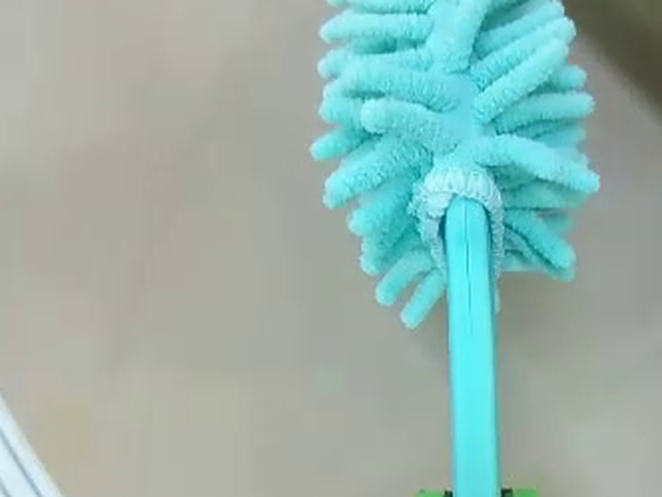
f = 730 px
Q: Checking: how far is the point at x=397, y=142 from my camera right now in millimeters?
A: About 155 millimetres
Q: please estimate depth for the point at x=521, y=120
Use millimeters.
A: About 154 millimetres
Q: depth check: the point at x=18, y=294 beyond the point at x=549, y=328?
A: Yes
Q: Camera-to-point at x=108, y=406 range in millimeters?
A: About 431 millimetres
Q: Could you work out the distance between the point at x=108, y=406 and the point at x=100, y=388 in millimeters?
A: About 13 millimetres
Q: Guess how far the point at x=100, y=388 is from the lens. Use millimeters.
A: About 435 millimetres
